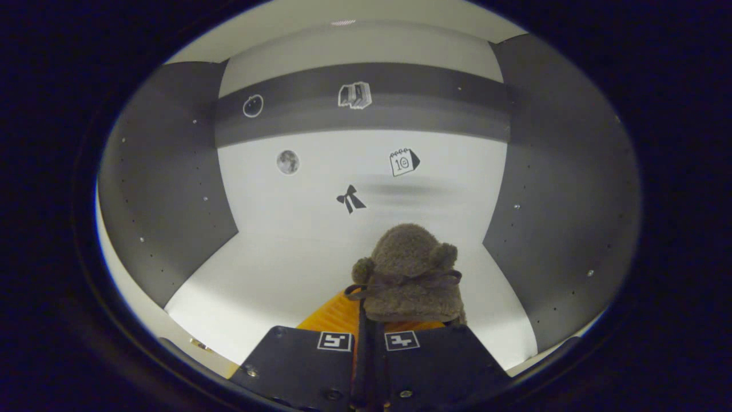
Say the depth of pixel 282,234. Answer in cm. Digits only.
31.6
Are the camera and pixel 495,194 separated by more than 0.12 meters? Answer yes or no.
yes
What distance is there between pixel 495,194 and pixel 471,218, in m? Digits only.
0.062
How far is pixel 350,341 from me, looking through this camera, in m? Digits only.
0.061
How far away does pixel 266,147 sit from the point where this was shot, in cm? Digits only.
23.8
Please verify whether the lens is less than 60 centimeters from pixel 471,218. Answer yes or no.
yes
